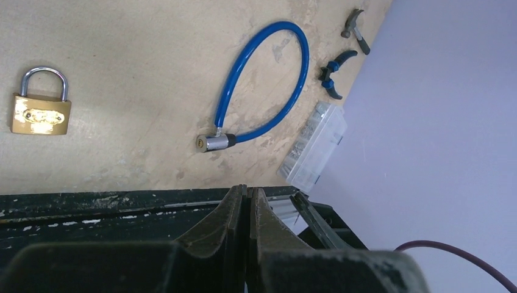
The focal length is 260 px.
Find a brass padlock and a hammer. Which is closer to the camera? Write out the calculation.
Brass padlock: at (42, 112), depth ≈ 21.3 cm
Hammer: at (350, 25), depth ≈ 53.4 cm
Depths: 21.3 < 53.4
Closer to the camera: brass padlock
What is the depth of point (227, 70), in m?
0.36
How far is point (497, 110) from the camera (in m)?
0.57
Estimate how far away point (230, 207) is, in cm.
10.4
